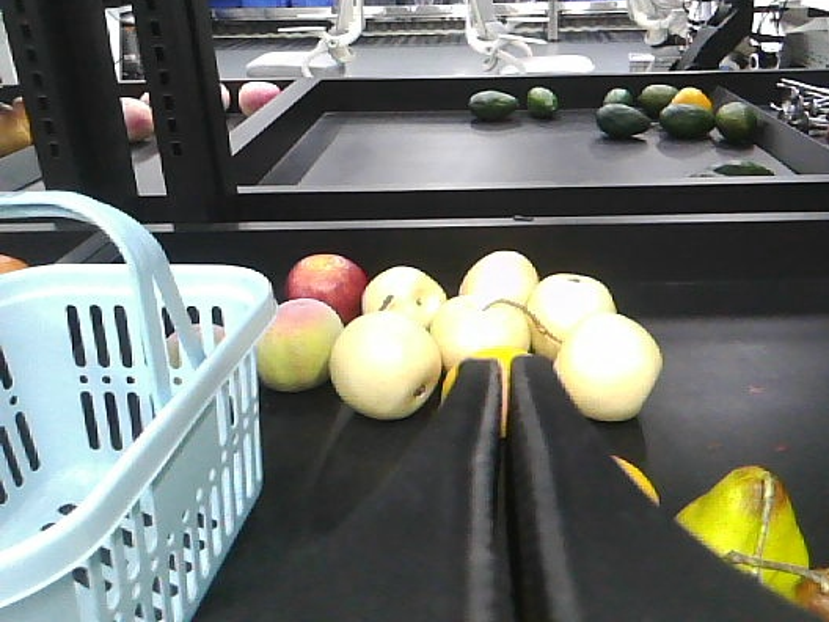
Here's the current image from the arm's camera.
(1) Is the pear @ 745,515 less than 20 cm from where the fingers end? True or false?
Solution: false
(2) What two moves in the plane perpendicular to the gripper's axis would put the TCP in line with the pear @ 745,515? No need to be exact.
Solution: It's 5 in right and 8 in down.
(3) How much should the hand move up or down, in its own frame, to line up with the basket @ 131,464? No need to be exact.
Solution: Shift 5 in down.
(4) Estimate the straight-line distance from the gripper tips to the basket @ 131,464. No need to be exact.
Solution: I'd put it at 10 in.
